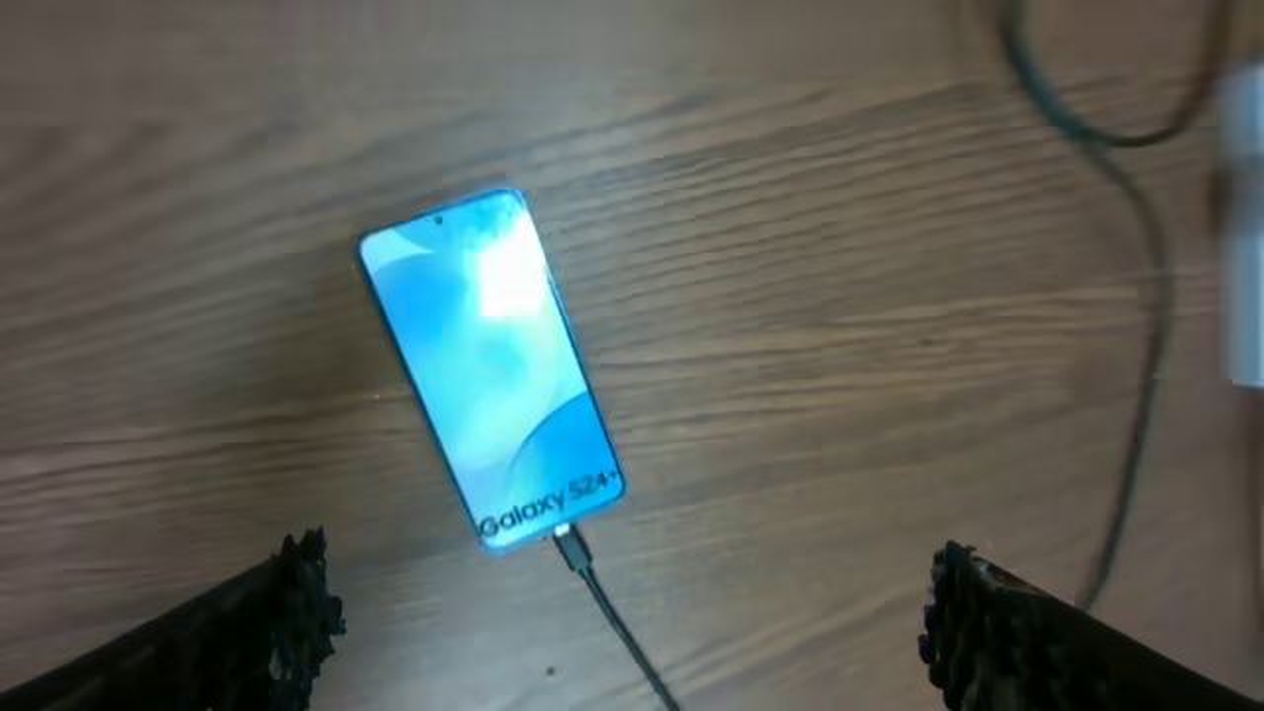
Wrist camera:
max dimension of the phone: 156 mm
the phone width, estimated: 73 mm
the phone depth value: 281 mm
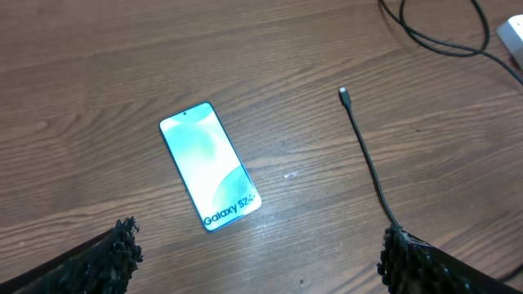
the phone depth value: 324 mm
